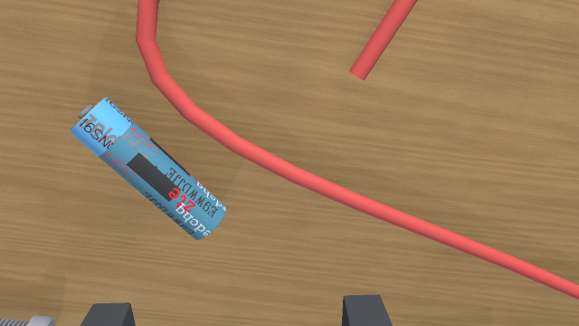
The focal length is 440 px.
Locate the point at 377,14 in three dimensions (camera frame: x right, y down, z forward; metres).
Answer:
(0.025, -0.043, 0.126)

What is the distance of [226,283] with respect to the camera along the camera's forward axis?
0.540ft

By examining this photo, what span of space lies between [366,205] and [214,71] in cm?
6.5

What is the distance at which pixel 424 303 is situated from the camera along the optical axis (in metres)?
0.175

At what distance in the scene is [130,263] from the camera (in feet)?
0.518

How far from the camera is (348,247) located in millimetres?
161

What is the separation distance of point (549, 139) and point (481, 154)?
23 millimetres

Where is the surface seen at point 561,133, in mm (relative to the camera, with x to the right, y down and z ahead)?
(90, -10, 146)

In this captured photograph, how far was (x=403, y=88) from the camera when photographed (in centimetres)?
13.6

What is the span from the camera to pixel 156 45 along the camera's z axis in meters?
0.123

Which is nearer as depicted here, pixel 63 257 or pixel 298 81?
pixel 298 81

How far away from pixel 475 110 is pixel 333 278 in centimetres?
7.8

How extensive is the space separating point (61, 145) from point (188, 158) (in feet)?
0.128

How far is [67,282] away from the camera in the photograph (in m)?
0.160

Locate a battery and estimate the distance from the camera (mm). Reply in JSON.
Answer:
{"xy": [148, 167], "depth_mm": 128}

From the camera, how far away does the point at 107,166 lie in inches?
5.56

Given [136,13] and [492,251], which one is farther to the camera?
[492,251]
